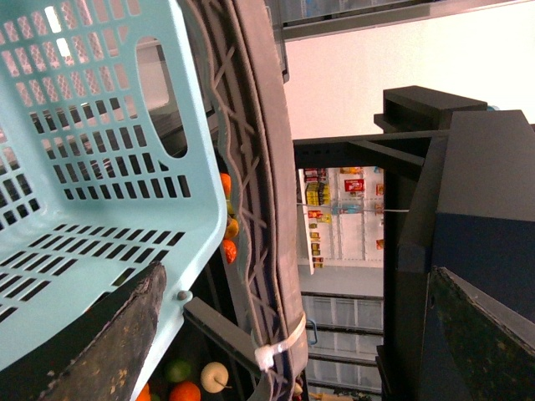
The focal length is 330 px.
Q: After going 10 cm forward, am I still short of the pale teal basket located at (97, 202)? True or false?
A: true
Q: My fingers vs the pale teal basket: how far apart, left to right, in centimeters? Tell me briefly.
A: Roughly 19.1 cm left.
